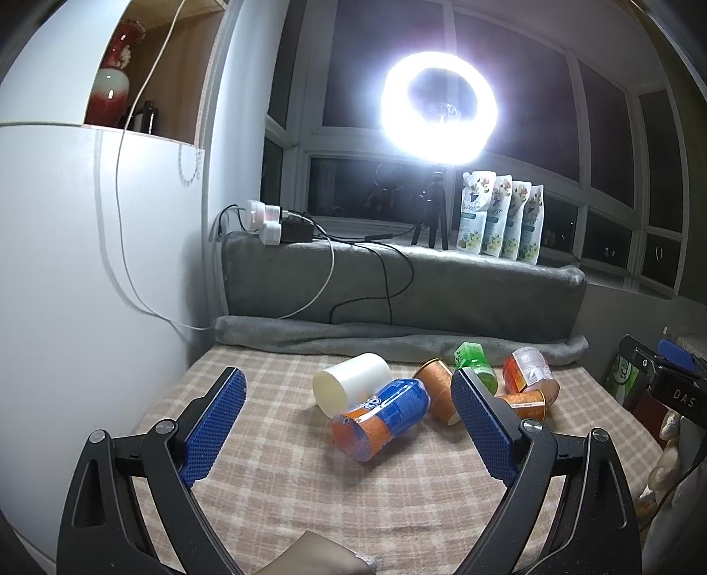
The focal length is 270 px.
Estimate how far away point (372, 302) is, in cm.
50.8
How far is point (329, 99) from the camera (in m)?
1.018
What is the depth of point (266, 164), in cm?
96.7
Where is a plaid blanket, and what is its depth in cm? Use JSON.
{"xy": [416, 507], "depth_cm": 20.7}
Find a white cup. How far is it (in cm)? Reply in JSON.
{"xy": [342, 386], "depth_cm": 31.0}
